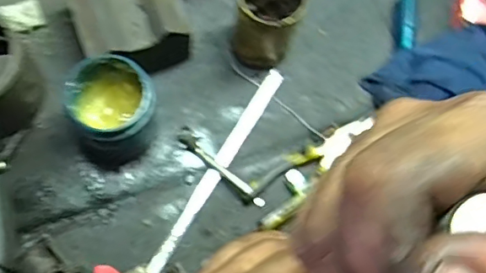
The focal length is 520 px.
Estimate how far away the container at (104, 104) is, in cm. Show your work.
Opposite edges: (109, 54), (109, 169)
Actual size ≈ 13.0 cm
Size in pixels = 169 - 54 = 115 px
Depth = focal length × actual size / size in pixels = 520 × 13.0 / 115 = 58.8 cm
